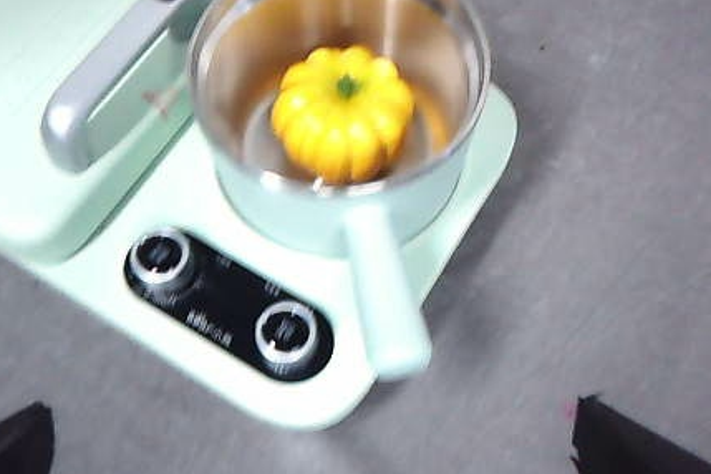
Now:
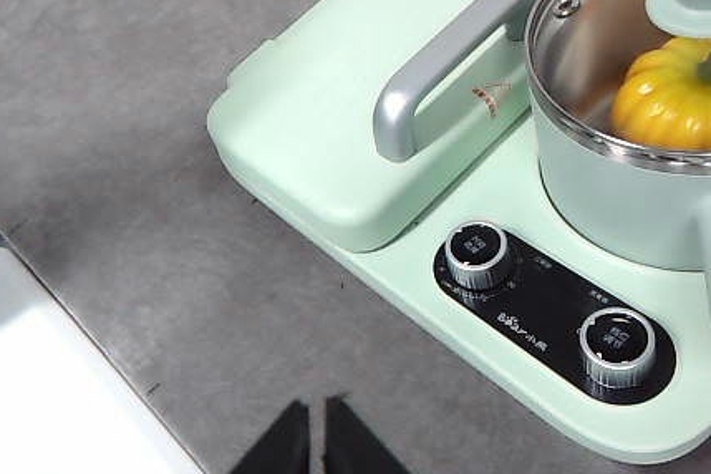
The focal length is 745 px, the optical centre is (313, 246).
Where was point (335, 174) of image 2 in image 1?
[9, 189]
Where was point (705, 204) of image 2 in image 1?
[347, 220]
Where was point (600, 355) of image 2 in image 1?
[274, 345]
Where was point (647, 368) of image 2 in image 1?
[311, 353]
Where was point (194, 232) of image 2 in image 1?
out of view
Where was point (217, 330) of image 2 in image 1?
out of view
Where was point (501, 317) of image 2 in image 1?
[189, 316]
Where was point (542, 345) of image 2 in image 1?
[227, 338]
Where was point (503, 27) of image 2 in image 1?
[165, 32]
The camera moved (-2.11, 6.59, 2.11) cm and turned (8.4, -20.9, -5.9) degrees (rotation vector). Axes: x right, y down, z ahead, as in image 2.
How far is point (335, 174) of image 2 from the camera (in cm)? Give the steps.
In image 1: (9, 189)
Lens distortion: small
Without the rotation = (9, 189) rotated by (-8.4, 20.9, 5.9) degrees = (298, 284)
Shift in y = 284 - 174 = 110 px
Pixels from centre = 284 - 246 = 38 px
Depth = (focal length * move down - pixels from centre * move ahead) / shift = (745 * 6.59 - 38 * 2.11) / 110 = (4909.55 - 80.18) / 110 = 4829.37 / 110 = 43.9 cm
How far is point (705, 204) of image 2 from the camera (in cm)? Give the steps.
In image 1: (347, 220)
Lens distortion: small
Without the rotation = (347, 220) rotated by (-8.4, 20.9, 5.9) degrees = (635, 352)
Shift in y = 352 - 204 = 148 px
Pixels from centre = 352 - 246 = 106 px
Depth = (focal length * move down - pixels from centre * move ahead) / shift = (745 * 6.59 - 106 * 2.11) / 148 = (4909.55 - 223.66) / 148 = 4685.89 / 148 = 31.7 cm
